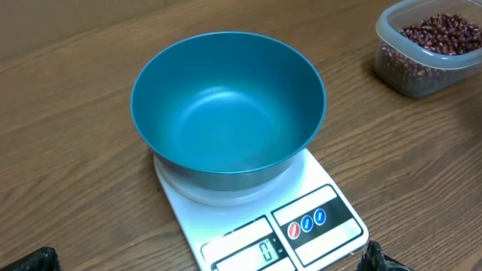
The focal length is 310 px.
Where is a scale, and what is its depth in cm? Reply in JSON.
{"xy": [267, 232], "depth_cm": 28.4}
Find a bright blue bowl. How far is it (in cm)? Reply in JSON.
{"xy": [228, 101], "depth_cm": 34.8}
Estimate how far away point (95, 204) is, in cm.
33.0
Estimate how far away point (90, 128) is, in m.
0.39
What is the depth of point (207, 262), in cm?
27.1
